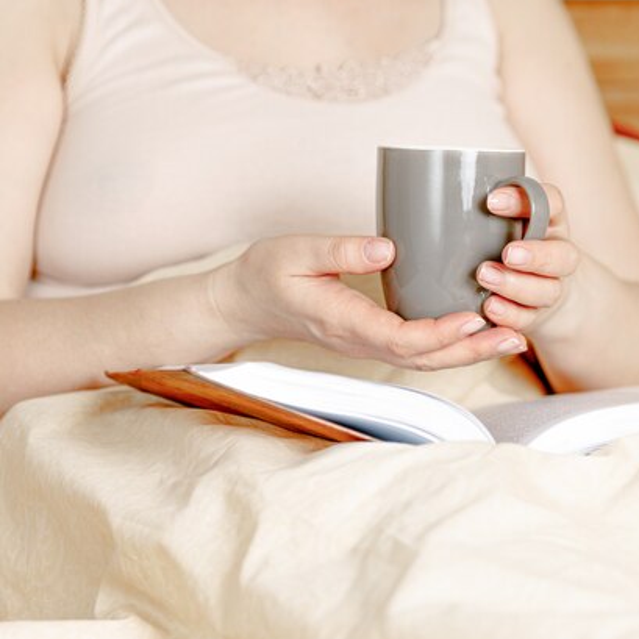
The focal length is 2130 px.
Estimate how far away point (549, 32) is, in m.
1.686
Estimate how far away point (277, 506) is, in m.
1.125
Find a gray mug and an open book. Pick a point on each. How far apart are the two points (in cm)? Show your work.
Gray mug: at (447, 224), depth ≈ 123.6 cm
Open book: at (439, 413), depth ≈ 120.9 cm
Offset in the image plane ≈ 10.9 cm
Depth offset = 123.6 - 120.9 = 2.7 cm
Total distance = √(offset in the image plane² + depth offset²) = √(10.9² + 2.7²) = 11.2 cm
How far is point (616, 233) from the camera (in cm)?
162.7
